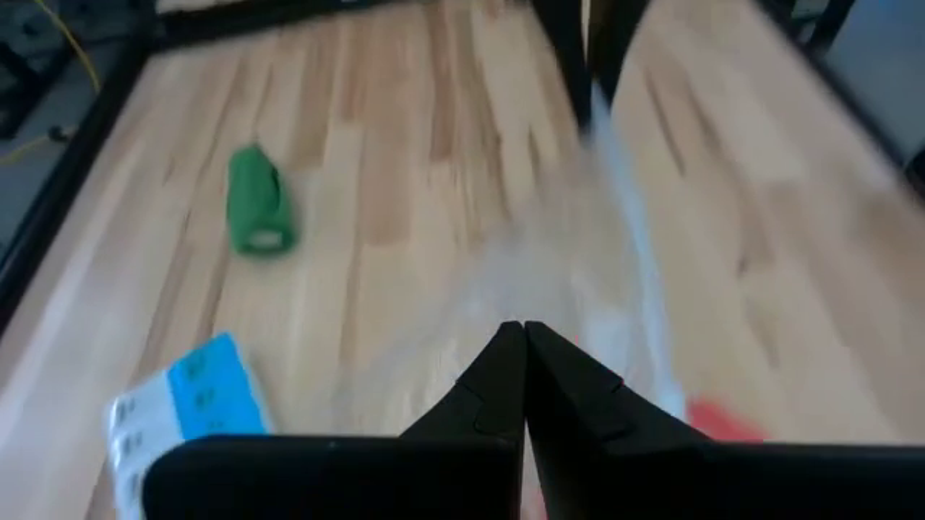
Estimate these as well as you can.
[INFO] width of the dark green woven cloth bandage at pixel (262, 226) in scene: 4.7 cm
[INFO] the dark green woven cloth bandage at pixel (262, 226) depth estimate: 37.4 cm
